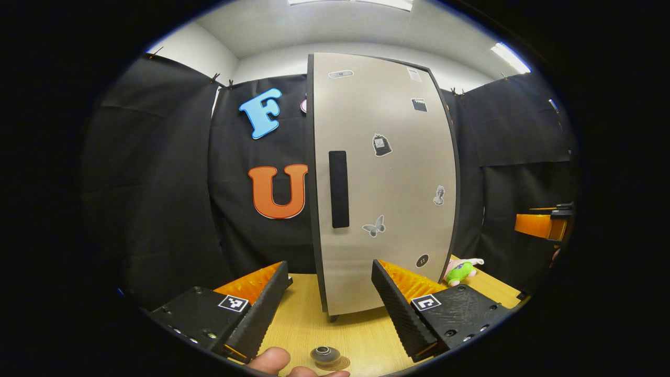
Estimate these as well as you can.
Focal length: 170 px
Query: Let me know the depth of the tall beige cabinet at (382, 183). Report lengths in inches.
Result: 12.7
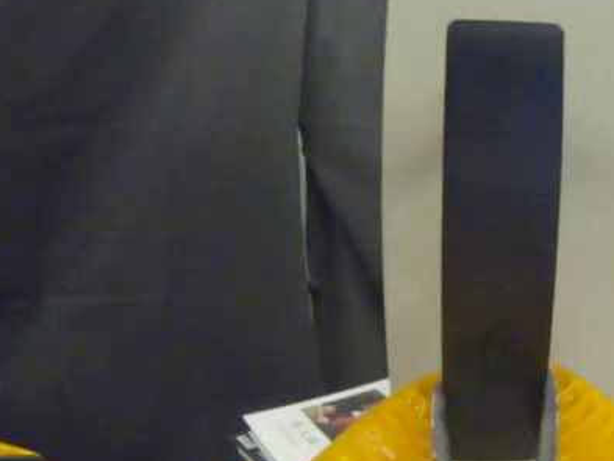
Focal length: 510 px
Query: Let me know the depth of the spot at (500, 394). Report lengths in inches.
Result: 4.4
